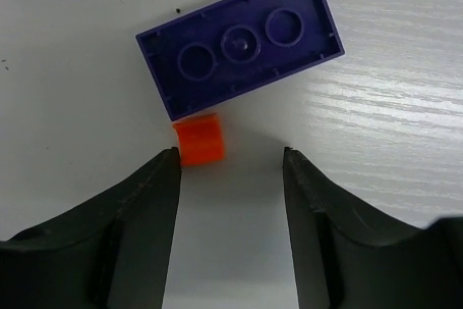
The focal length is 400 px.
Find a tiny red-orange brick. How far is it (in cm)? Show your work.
Location: (200, 141)
Opposite edges: (195, 117), (205, 163)
Size in pixels = √((205 - 195)² + (163 - 117)²) = 47 px
Actual size ≈ 1.7 cm
Depth = focal length × actual size / size in pixels = 400 × 1.7 / 47 = 14.5 cm
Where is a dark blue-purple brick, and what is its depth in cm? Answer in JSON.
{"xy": [239, 43], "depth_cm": 13.8}
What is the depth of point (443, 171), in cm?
15.1
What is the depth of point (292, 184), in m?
0.118
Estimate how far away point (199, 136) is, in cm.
14.5
